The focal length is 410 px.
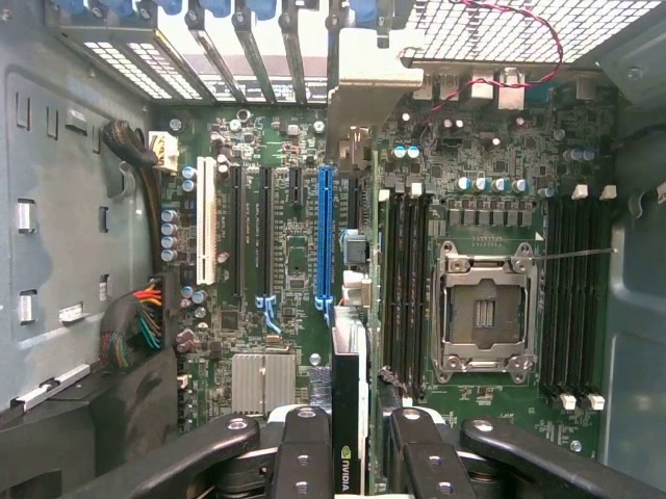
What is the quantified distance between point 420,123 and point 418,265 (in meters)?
0.10

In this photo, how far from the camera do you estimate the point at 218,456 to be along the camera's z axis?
3.64 inches

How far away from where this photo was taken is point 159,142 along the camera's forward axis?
0.26 metres

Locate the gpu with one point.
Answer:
(349,352)

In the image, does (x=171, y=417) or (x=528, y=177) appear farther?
(x=528, y=177)

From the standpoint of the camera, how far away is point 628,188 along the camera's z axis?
0.917 feet

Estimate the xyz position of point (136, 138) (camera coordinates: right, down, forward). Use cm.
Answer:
(-11.9, -7.1, 24.8)

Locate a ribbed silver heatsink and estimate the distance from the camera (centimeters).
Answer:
(263, 381), 29.3 centimeters

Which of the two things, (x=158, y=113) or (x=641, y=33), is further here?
(x=158, y=113)

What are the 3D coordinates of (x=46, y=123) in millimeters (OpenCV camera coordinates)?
(-127, -59, 181)

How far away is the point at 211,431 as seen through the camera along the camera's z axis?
10.0cm

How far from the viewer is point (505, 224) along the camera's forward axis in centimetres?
28.8

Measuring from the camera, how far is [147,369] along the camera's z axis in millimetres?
231

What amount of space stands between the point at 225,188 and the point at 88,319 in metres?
0.12

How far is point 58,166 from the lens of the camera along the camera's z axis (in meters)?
0.19

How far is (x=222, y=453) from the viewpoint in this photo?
0.09 meters

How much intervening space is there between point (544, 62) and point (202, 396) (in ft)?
1.05

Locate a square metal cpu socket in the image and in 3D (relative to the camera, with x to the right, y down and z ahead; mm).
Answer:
[489,308], at (114, 39, 295)

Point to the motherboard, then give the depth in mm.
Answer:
(302,261), 292 mm

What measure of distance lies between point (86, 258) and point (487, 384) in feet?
0.90

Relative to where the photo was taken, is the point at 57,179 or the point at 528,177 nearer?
the point at 57,179
